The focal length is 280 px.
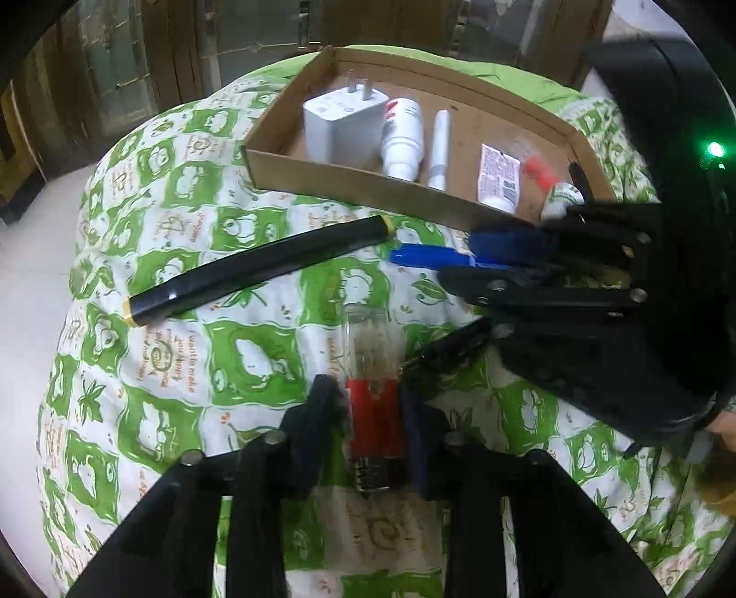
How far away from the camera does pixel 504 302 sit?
100mm

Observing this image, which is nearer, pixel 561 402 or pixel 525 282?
pixel 525 282

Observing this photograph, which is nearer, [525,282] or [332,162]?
[525,282]

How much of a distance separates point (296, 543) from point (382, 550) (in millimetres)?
34

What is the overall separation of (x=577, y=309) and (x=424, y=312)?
75mm

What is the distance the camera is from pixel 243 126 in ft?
0.575

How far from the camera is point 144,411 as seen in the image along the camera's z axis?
3.54 inches

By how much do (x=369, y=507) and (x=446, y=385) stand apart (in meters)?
0.064

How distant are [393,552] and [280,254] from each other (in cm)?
14.0

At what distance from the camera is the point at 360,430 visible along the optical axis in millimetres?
105

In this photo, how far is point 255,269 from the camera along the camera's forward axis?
12.1cm

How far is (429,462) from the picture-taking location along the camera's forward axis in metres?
0.074

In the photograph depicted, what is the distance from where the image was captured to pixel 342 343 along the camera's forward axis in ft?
0.405

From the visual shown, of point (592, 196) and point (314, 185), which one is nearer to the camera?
point (314, 185)

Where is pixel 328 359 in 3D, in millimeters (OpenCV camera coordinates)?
(-16, 21, 119)

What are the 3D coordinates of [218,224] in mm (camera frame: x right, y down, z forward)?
(-83, -49, 140)

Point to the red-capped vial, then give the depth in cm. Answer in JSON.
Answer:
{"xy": [374, 414], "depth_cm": 10.8}

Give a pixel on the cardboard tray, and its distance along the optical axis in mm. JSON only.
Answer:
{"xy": [359, 177], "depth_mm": 139}

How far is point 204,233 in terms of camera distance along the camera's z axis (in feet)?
0.439
